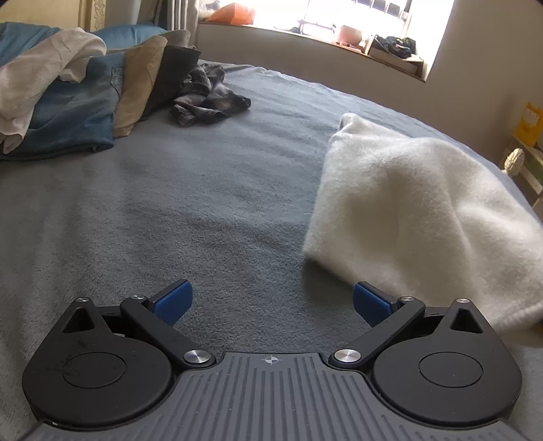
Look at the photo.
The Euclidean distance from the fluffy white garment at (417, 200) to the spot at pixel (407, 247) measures 4.4 cm.
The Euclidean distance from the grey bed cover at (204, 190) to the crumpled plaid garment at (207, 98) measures 25.6 cm.
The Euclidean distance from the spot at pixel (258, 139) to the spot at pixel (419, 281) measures 28.5 cm.
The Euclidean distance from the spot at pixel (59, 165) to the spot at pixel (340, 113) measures 57.0 cm.
